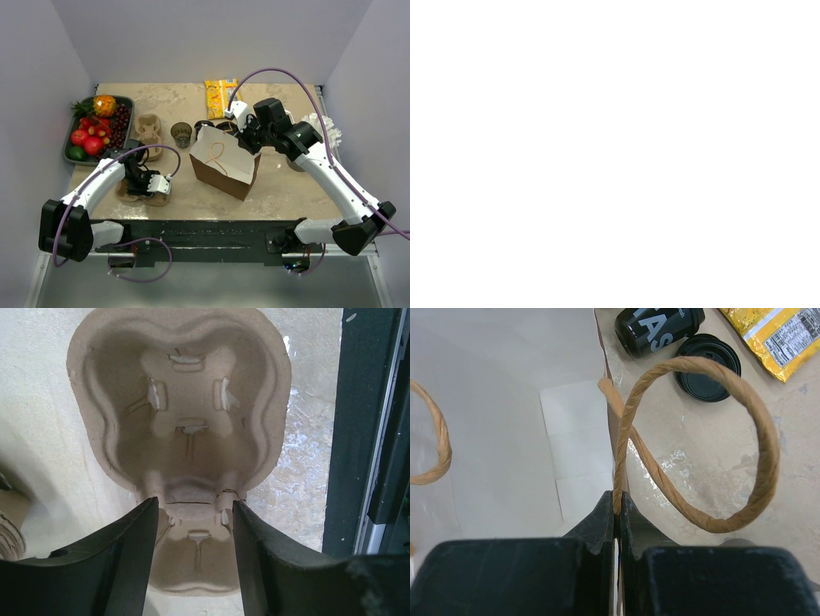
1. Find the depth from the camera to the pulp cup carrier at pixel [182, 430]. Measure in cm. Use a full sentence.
Measured from the camera, the pulp cup carrier at pixel [182, 430] is 17.6 cm away.
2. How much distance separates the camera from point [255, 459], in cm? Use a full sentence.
Looking through the camera, point [255, 459] is about 14.1 cm away.
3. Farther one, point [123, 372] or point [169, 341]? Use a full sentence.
Depth comparison of point [123, 372] and point [169, 341]: the farther is point [123, 372].
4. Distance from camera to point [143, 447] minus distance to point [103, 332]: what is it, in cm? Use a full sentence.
The front-to-back separation from point [103, 332] back to point [143, 447] is 5.6 cm.
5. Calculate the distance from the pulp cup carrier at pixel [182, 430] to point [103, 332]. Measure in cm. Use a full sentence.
Measured in 3D, the distance from the pulp cup carrier at pixel [182, 430] to point [103, 332] is 8.2 cm.
